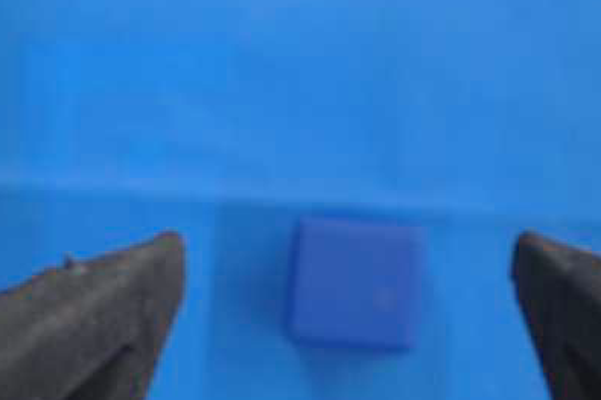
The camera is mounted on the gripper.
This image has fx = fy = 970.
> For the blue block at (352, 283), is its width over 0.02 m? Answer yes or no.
Yes.
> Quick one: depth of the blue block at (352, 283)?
The camera is 11.4 in from the blue block at (352, 283).
